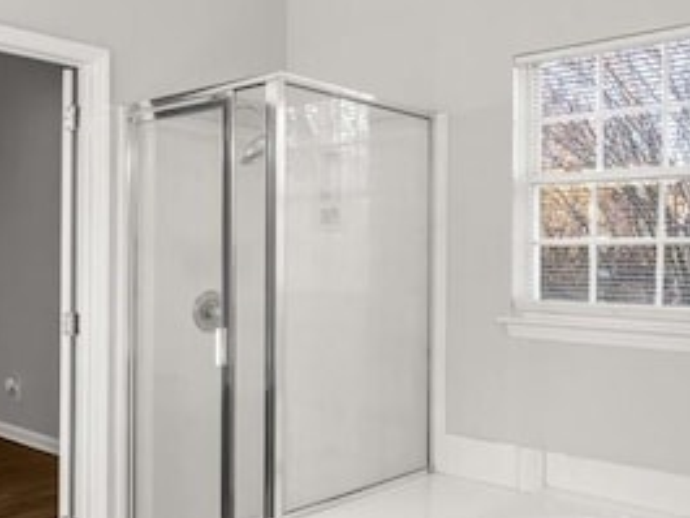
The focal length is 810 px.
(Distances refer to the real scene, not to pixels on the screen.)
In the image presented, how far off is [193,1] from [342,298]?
139 cm

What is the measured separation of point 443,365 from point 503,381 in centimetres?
26

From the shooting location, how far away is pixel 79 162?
9.98ft

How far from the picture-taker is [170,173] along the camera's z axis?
9.98 feet

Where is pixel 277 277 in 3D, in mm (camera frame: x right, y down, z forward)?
(-210, 61, 2614)

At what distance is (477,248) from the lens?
2995mm

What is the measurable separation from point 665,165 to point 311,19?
171 centimetres

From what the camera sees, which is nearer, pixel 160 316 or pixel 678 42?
pixel 678 42

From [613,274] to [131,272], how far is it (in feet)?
5.74

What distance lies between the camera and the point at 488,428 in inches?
117

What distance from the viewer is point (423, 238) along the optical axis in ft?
10.2

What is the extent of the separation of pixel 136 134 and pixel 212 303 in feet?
2.39

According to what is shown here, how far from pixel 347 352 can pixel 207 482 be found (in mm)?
682

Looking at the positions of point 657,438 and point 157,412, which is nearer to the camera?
point 657,438

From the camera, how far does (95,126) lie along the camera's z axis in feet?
9.92

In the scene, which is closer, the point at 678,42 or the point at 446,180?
the point at 678,42

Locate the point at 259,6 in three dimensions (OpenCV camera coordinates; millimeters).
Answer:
(-360, -1082, 3558)

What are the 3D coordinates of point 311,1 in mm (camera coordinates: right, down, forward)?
(-138, -1116, 3576)

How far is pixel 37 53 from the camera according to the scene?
9.49 ft

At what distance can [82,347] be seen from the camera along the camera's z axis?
3.02m

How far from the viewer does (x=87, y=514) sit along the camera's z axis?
118 inches
